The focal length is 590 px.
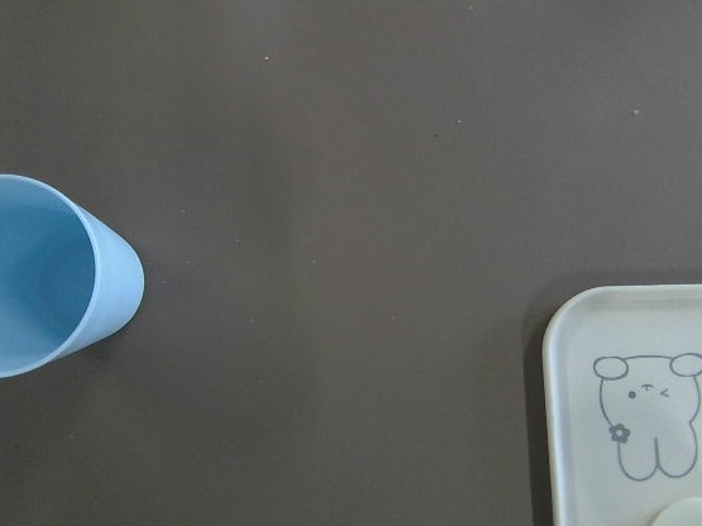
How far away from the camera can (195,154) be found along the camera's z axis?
0.31 m

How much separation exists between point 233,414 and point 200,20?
0.21m

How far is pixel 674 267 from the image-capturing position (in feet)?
1.02

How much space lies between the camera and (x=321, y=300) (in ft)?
1.00

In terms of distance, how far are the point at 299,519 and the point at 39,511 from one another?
0.415 ft

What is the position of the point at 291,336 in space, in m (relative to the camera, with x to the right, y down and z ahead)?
(-0.030, 0.038, 0.303)

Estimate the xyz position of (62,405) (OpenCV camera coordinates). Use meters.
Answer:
(-0.144, 0.071, 0.297)

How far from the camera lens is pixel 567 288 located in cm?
30.8

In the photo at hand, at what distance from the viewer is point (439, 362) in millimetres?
302

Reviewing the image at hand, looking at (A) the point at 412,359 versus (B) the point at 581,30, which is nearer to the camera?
(A) the point at 412,359

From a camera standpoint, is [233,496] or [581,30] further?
[581,30]

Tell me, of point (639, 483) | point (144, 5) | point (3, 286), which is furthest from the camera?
point (144, 5)

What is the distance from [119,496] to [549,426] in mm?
216

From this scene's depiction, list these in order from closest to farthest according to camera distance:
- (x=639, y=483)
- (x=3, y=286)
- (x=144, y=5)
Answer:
(x=3, y=286) < (x=639, y=483) < (x=144, y=5)

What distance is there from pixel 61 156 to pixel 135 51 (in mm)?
68

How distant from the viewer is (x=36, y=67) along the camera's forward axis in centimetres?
31.5

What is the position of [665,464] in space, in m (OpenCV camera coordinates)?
(0.161, 0.104, 0.298)

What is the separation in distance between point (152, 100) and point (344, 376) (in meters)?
0.18

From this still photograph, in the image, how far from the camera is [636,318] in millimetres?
305

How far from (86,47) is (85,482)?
0.23m

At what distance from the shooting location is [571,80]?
0.32 metres

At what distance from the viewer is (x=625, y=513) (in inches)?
11.62

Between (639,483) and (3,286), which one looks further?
(639,483)
